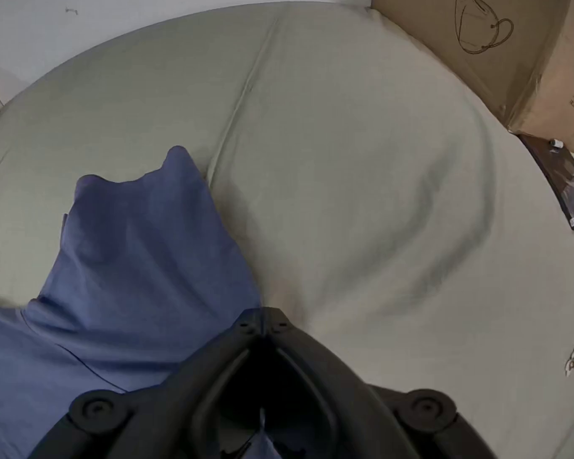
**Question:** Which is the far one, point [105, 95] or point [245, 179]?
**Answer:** Point [105, 95].

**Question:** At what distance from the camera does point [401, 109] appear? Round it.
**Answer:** About 22 cm.

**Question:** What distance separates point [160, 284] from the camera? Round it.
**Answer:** About 13 cm.

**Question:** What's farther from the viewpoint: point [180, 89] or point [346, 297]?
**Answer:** Point [180, 89].

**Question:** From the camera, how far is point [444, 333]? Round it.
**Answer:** About 13 cm.

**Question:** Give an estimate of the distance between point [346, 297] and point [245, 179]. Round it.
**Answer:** About 11 cm.

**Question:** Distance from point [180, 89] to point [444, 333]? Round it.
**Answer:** About 35 cm.

